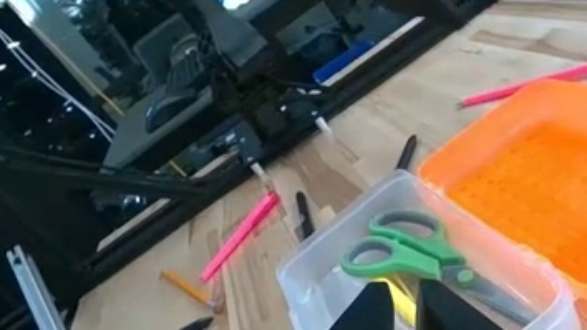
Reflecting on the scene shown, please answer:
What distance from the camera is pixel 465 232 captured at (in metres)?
0.338

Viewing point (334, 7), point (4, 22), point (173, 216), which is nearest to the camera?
point (334, 7)

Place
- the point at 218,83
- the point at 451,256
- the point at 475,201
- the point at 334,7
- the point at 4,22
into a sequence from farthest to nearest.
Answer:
1. the point at 4,22
2. the point at 218,83
3. the point at 334,7
4. the point at 475,201
5. the point at 451,256

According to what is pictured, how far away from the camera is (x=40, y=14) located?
11.768 ft

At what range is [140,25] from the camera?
12.330 ft

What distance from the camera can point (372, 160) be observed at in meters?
0.573

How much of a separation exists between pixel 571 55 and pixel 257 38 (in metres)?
0.376

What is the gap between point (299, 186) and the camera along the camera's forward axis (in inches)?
24.83

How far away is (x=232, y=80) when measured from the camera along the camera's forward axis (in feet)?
2.321

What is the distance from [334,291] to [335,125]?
13.98 inches

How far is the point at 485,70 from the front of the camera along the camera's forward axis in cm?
59.0

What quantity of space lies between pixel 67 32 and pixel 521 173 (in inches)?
145.65

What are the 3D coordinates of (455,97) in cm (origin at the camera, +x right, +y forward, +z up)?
(17.8, 58.0, 7.4)

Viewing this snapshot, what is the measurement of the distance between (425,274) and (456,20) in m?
0.219

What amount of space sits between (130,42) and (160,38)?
236 mm

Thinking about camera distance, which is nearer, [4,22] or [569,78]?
[569,78]

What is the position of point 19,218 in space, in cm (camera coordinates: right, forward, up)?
(-35.4, 73.4, -7.1)

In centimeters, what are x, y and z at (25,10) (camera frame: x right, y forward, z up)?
(-162.6, 356.1, 93.5)

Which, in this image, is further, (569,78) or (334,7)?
(569,78)

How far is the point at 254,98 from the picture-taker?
0.738 metres

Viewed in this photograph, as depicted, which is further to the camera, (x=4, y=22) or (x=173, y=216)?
(x=4, y=22)

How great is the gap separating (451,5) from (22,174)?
0.564 m

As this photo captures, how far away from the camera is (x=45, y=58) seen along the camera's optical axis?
11.875ft
